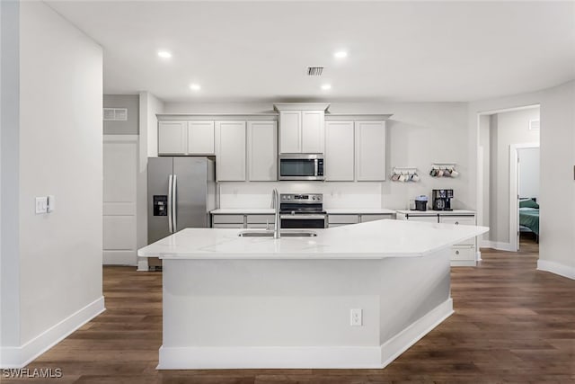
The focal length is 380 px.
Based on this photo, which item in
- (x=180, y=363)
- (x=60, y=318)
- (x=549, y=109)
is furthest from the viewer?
(x=549, y=109)

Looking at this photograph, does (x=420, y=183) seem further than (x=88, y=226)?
Yes

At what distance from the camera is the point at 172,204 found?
5.37m

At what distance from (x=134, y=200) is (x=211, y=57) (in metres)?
2.84

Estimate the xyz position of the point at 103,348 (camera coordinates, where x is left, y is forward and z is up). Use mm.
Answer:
(1408, 2908, -1198)

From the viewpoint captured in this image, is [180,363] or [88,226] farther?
[88,226]

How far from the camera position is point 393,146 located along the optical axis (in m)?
6.30

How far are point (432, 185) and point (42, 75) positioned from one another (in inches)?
219

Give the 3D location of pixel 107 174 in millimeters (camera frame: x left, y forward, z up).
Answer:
(2760, 5812, 262)

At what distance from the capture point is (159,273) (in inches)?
213

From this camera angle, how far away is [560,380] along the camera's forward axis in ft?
7.95

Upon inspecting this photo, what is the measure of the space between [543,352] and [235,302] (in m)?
2.32

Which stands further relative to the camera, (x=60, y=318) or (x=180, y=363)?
(x=60, y=318)

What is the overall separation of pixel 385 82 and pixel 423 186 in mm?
2128

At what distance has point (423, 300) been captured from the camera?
3.21 metres

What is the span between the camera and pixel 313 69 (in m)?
4.44

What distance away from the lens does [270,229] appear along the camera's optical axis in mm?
3137

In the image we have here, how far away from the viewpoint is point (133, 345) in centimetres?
296

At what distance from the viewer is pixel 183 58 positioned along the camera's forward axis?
4.05 meters

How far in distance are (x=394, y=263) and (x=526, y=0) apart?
2.16 metres

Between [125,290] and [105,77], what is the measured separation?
2.67m

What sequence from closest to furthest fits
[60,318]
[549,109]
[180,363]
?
[180,363]
[60,318]
[549,109]

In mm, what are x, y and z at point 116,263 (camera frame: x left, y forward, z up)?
(2638, 5848, -1108)
